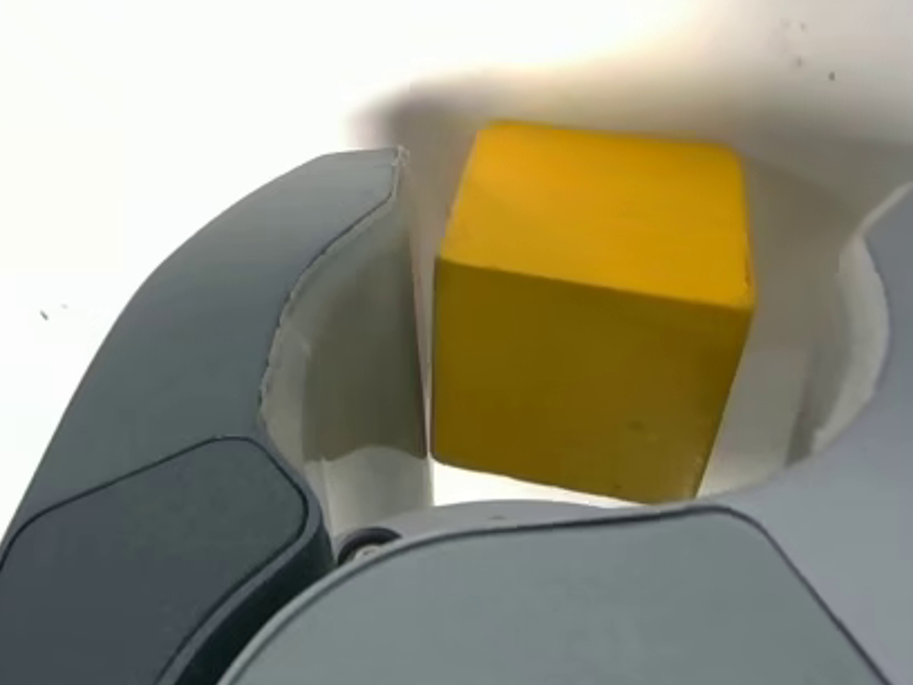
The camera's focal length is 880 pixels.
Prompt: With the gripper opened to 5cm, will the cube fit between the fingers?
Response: Yes.

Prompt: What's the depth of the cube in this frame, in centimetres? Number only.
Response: 11.0

